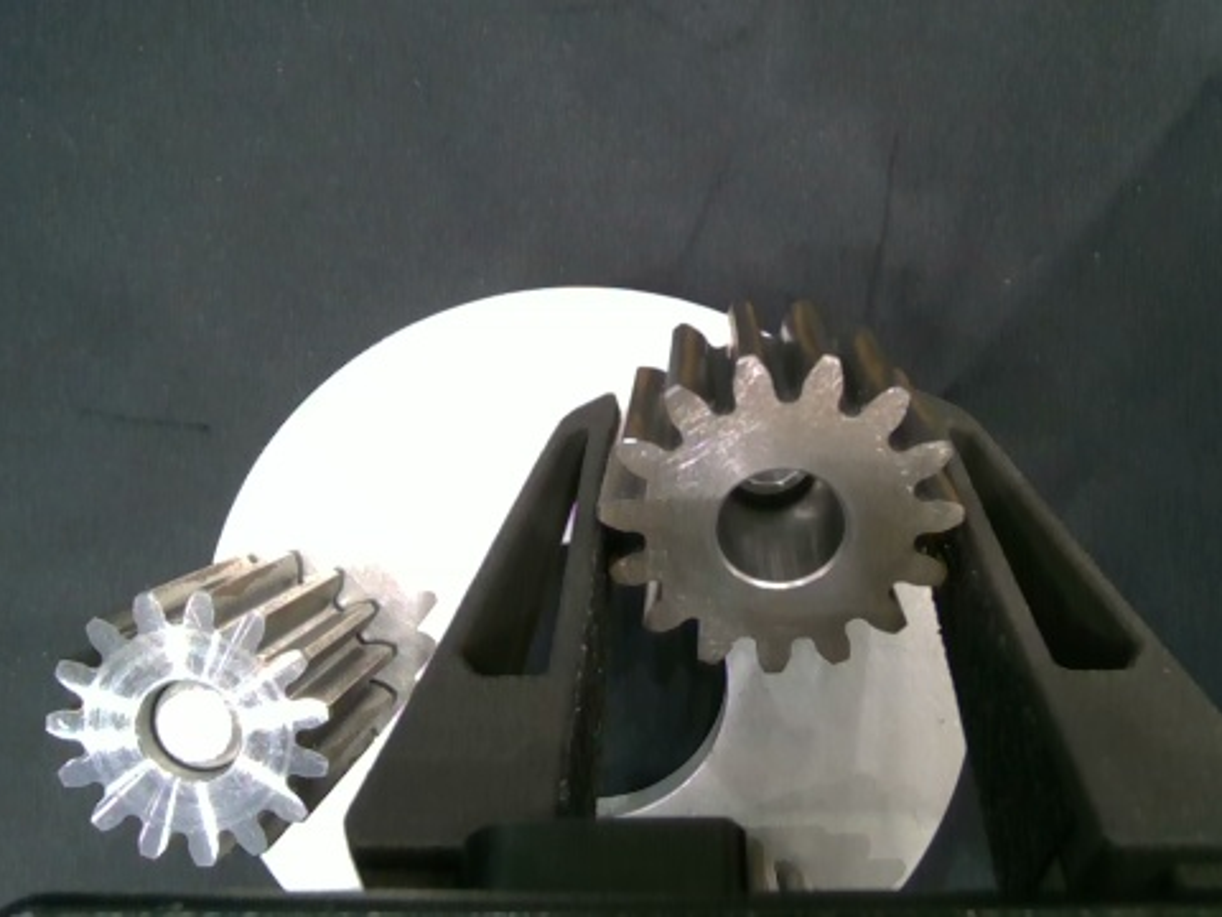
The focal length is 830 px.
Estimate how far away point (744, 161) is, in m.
0.143
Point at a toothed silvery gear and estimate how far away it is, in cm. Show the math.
Location: (240, 696)
Edge pixels: (137, 597), (337, 777)
Apparent span = √((337 − 137)² + (777 − 597)²) = 269 px
Physical span ≈ 4.0 cm
Depth = focal length × physical span / apparent span = 830 × 4.0 / 269 = 12.3 cm
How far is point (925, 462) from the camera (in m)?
0.092
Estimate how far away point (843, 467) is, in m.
0.092
